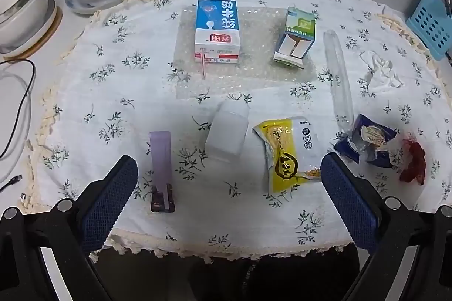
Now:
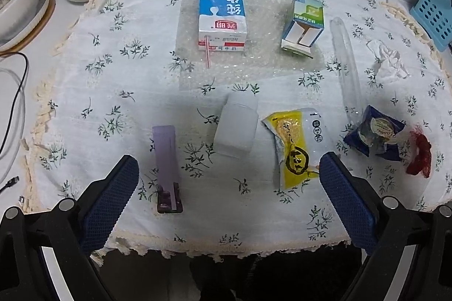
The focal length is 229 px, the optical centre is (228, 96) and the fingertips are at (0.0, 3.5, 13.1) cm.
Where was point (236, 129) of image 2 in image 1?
[227, 135]
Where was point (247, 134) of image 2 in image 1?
[238, 140]
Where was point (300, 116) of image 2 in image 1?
[290, 124]
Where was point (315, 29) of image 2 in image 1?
[306, 41]
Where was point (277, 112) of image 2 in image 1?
[268, 120]
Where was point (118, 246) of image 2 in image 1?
[113, 244]
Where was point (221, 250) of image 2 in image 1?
[210, 251]
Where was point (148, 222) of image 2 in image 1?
[142, 221]
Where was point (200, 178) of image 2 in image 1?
[193, 181]
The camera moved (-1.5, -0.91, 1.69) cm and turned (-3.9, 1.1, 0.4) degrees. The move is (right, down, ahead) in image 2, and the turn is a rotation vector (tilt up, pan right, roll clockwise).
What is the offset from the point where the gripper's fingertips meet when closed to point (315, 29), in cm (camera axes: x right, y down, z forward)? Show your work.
In image 1: (306, 41)
Lens distortion: too large to triangulate
Depth by eye ≈ 30.2 cm
Right of the camera ≈ 12.6 cm
Down from the camera ≈ -9.7 cm
From the fingertips = (right, down, depth) − fingertips = (12.6, -9.7, 30.2) − (0.0, 3.5, 13.1) = (12.6, -13.2, 17.1) cm
Would the fingertips close on that exact spot? no
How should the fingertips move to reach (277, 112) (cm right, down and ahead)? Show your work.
In image 1: (268, 120)
Lens distortion: small
Without the rotation = (268, 120) rotated by (3.9, -1.1, -0.4) degrees = (263, 104)
Disparity in x = 263 − 277 = -14 px
Pixels from centre = 263 − 228 = 35 px
Depth = (focal length × move right − pixels from centre × move ahead) / disparity = (229 × (-1.5) − 35 × 1.69) / (-14) = (-343.5 − 59.15) / (-14) = -402.65 / (-14) = 28.8 cm
Right of the camera ≈ 6.4 cm
Down from the camera ≈ 2.0 cm
From the fingertips = (right, down, depth) − fingertips = (6.4, 2.0, 28.8) − (0.0, 3.5, 13.1) = (6.4, -1.5, 15.7) cm
Would the fingertips close on that exact spot? no
